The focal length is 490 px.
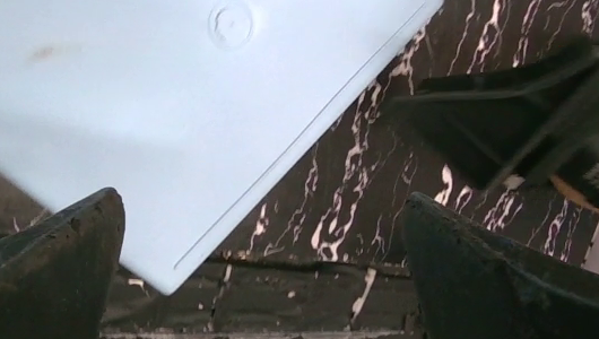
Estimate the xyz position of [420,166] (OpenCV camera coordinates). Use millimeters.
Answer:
(122, -3, 503)

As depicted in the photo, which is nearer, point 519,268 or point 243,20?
point 519,268

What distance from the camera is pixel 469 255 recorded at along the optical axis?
10.4cm

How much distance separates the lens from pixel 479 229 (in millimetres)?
115

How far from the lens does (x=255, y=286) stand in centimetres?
43.8

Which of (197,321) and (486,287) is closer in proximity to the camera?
(486,287)

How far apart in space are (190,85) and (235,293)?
0.754 feet

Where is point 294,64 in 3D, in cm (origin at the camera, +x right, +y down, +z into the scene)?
(-0.3, -6.2, 28.5)

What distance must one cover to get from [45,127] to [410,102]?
0.210 m

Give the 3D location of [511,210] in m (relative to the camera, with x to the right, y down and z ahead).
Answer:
(0.260, 0.050, 0.621)

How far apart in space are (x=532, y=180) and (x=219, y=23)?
20.8 cm

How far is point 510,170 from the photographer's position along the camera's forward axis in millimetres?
285

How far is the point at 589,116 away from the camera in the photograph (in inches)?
10.93

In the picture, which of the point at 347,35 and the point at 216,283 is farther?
the point at 216,283

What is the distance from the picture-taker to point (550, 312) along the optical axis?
0.246 feet

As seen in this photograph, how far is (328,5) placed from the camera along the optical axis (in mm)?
284

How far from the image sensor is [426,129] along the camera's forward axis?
0.310 meters

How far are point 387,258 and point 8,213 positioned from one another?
0.357 m

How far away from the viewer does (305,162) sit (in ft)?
1.381

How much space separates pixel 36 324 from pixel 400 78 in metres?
0.402

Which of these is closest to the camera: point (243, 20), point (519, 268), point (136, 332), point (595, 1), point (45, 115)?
point (519, 268)

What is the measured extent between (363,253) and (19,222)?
314mm

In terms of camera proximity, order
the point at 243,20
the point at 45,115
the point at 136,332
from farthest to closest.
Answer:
the point at 136,332, the point at 243,20, the point at 45,115
